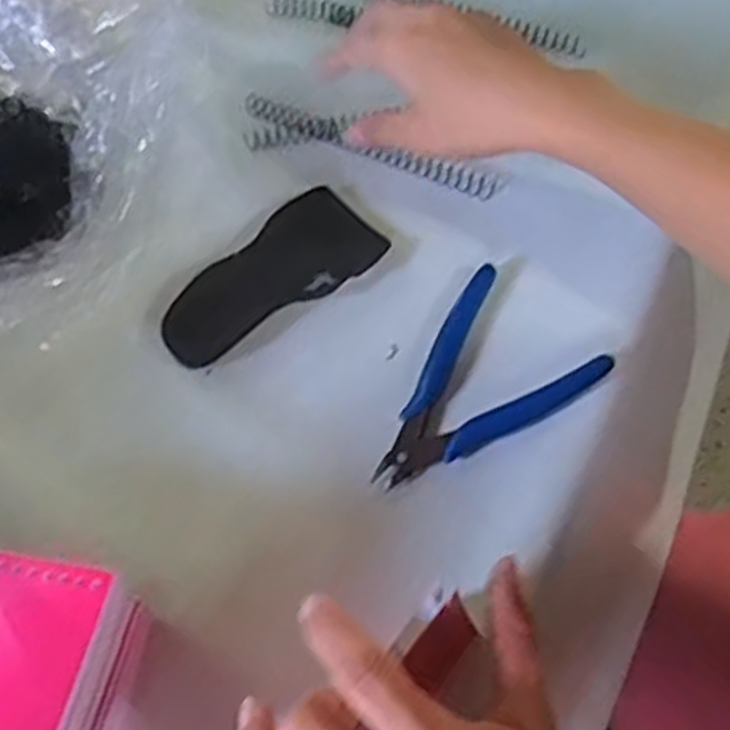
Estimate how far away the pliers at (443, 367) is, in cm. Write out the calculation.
Opposite edges: (375, 480), (614, 359)
Actual size across the view ≈ 13.0 cm
Size in the image = √((614 − 375)² + (480 − 359)²) = 268 px
Focal length ≈ 910 px
Distance = focal length × actual size / size in the image = 910 × 13.0 / 268 = 44.1 cm
